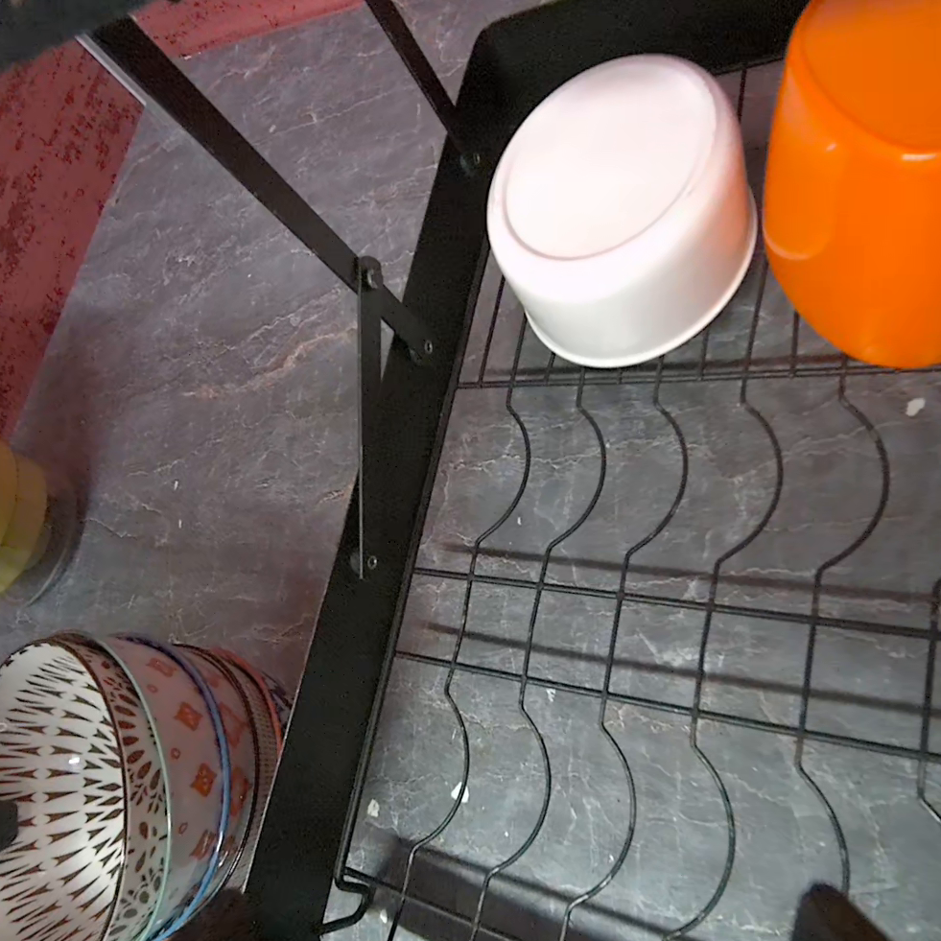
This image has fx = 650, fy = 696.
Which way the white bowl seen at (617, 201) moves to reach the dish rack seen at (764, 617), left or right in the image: right.
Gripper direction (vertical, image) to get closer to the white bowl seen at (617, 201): up.
